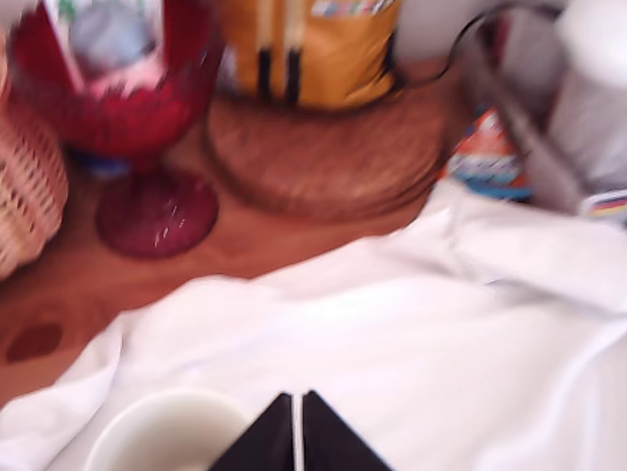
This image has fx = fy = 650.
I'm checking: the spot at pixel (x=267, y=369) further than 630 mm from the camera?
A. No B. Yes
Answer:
A
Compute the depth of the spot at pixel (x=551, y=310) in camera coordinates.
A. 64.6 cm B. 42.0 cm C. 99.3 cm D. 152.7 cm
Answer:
B
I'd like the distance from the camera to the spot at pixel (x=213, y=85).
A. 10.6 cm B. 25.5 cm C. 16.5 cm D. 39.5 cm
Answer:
D
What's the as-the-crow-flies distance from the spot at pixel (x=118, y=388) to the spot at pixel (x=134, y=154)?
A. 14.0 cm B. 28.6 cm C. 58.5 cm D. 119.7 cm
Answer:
A
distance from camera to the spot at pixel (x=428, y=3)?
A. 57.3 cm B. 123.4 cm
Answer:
A
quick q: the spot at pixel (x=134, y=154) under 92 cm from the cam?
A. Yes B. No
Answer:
A
